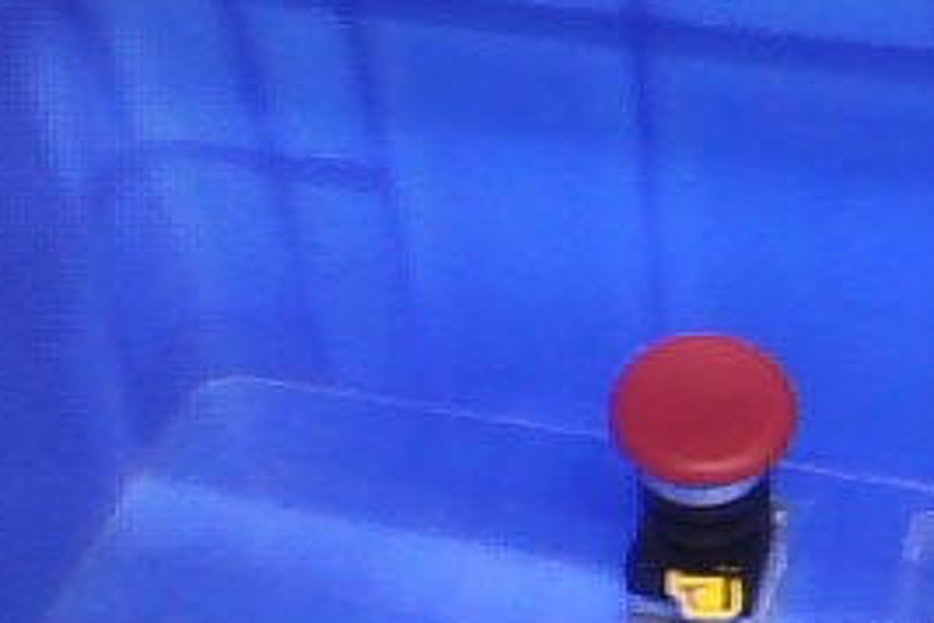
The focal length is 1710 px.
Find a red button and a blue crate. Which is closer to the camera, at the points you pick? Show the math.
Red button: at (704, 404), depth ≈ 31.9 cm
Blue crate: at (82, 330), depth ≈ 37.5 cm
Comparison: 31.9 < 37.5
Closer to the camera: red button
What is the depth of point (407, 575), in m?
0.380
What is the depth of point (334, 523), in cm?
39.1
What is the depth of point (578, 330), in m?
0.377
